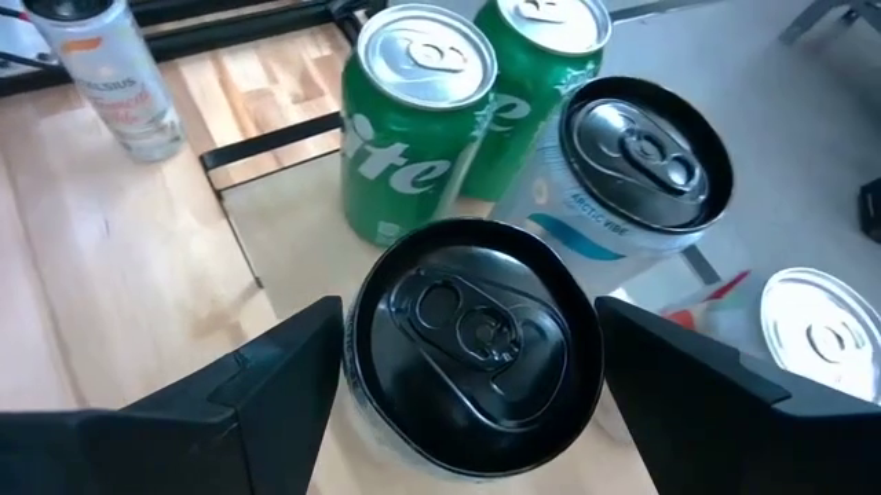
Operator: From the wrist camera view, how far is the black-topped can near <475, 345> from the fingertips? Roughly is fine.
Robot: My estimate: 2 centimetres.
